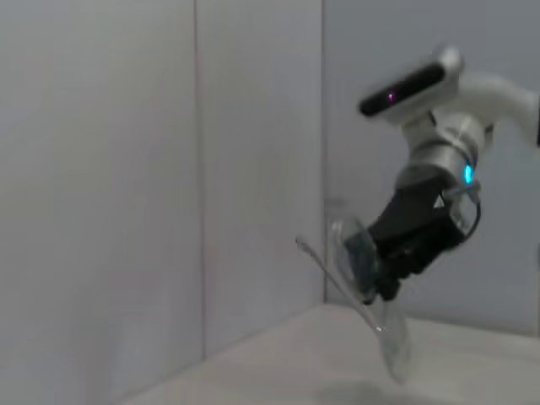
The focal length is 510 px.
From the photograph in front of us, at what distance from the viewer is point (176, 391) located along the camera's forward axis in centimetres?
65.7

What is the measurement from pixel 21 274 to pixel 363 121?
721 mm

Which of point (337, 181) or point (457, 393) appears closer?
point (457, 393)

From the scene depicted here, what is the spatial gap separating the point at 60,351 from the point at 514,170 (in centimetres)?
77.8

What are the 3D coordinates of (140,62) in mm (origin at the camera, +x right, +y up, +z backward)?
(-150, 172, -625)

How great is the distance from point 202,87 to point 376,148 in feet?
1.41

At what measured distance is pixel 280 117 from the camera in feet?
3.01

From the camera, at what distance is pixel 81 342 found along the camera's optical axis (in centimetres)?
56.8

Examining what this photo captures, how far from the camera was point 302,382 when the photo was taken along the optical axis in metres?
0.68

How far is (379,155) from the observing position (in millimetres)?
1019

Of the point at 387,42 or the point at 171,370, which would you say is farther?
the point at 387,42

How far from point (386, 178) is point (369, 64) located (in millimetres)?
227

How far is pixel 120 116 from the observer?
601 mm

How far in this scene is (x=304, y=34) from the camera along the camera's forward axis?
3.225 feet

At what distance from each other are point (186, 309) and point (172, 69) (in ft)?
1.07

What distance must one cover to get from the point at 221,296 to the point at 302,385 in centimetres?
18.5

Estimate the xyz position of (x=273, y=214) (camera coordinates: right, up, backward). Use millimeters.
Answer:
(17, -18, -908)

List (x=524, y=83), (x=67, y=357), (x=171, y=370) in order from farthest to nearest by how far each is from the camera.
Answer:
(x=524, y=83) > (x=171, y=370) > (x=67, y=357)

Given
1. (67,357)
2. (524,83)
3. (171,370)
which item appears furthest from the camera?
(524,83)

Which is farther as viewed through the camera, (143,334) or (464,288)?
(464,288)

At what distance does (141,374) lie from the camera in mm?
649

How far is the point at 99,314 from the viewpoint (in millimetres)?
587

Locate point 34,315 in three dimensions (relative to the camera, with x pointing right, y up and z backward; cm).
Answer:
(-22.9, -11.0, -51.6)
